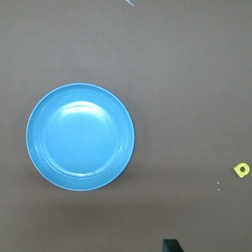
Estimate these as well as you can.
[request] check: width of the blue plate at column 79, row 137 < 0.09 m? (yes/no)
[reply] no
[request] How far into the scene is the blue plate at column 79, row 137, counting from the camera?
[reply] About 0.552 m.
